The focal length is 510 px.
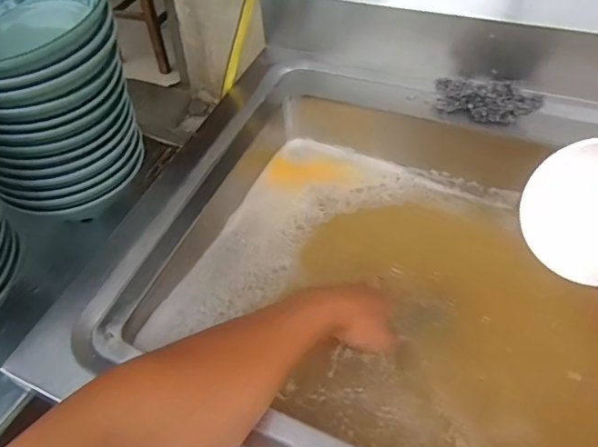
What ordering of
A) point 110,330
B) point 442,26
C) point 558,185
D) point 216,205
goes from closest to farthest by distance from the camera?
point 558,185 < point 110,330 < point 216,205 < point 442,26

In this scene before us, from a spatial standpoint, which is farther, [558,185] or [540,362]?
[540,362]

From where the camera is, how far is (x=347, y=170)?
0.721 metres

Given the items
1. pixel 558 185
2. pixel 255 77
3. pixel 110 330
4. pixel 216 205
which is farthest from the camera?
pixel 255 77

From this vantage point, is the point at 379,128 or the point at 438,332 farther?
the point at 379,128

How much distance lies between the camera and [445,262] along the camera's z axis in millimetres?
624

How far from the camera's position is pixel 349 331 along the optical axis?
499 mm

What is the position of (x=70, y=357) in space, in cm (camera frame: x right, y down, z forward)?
(-20.8, 12.2, 45.4)

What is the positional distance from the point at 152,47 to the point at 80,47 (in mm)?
1319

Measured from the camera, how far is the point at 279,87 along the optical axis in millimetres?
705

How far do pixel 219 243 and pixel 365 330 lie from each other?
0.208 metres

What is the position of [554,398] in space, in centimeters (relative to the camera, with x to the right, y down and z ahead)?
(23.7, 16.3, 49.1)

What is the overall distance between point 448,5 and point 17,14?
593mm

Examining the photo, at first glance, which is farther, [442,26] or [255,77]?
[442,26]

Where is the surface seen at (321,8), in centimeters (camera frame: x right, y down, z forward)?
(3.5, -34.1, 80.5)

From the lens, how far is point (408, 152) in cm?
76.3

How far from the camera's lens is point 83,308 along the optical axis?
0.476 m

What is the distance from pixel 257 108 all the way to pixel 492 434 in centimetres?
44.7

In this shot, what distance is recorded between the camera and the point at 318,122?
70.0 centimetres

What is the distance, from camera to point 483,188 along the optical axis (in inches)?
27.12

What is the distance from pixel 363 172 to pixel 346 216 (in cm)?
10.4

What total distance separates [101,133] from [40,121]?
0.226ft

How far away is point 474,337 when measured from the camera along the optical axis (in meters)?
0.538
